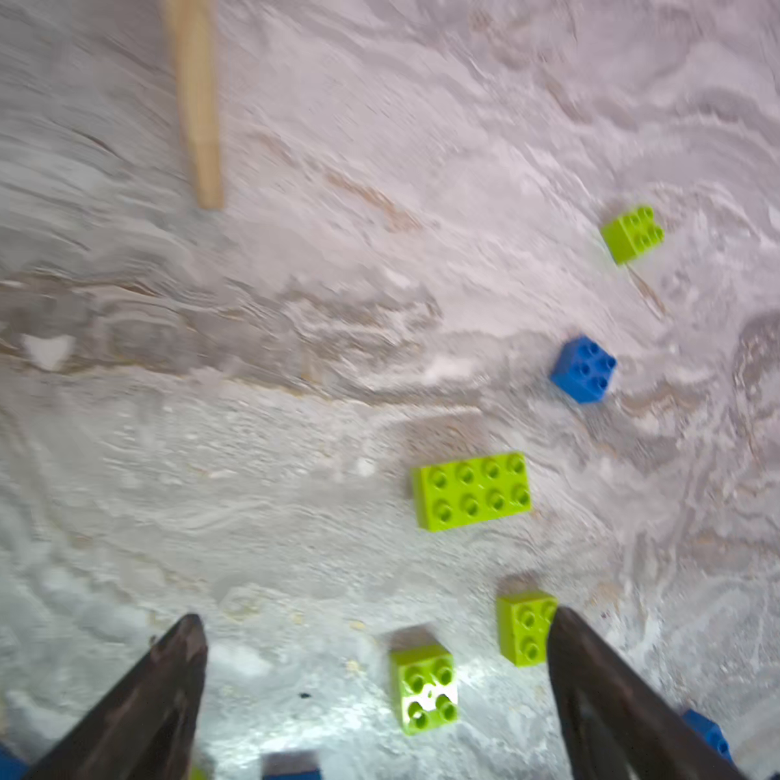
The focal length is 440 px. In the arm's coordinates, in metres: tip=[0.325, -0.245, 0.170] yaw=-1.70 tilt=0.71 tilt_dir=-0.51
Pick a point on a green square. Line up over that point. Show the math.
Green square: pixel (423, 687)
Going straight down, the gripper lands at: (291, 531)
Error right in the picture ≈ 0.068 m
Error up in the picture ≈ -0.074 m
Picture right, in the arm's axes = (cos(yaw), sin(yaw)) = (cos(-1.70), sin(-1.70)) = (-0.129, -0.992)
Picture up, in the arm's axes = (-sin(yaw), cos(yaw)) = (0.992, -0.129)
Move = error right · picture right + error up · picture up = 0.068 · (-0.129, -0.992) + (-0.074) · (0.992, -0.129) = (-0.082, -0.058) m
New position = tip + move = (0.325, -0.245) + (-0.082, -0.058) = (0.243, -0.303) m
Distance to move = √((-0.082)² + (-0.058)²) = 0.100 m
Lined up before the move (within 0.02 m)? 0.100 ≥ 0.02, so no
